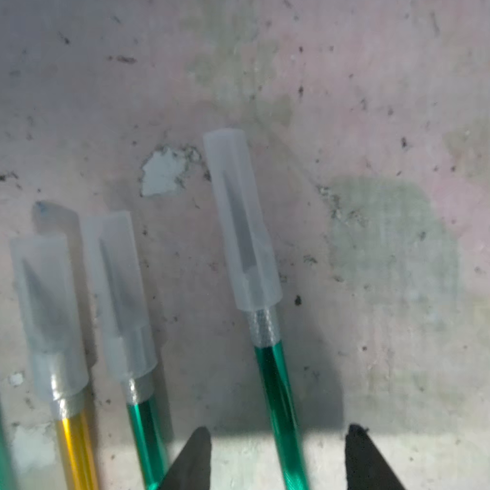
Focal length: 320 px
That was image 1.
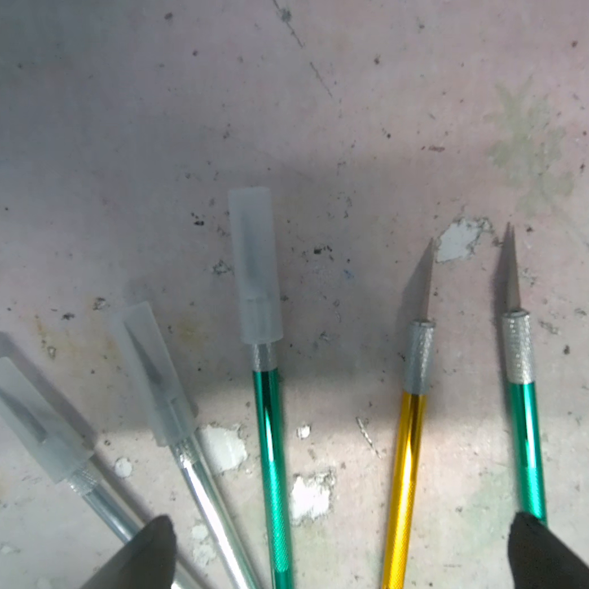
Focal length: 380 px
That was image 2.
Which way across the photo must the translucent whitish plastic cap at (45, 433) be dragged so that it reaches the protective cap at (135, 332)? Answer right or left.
right
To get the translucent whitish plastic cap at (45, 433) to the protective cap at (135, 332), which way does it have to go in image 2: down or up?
up
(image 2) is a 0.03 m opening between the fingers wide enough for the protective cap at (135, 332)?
yes
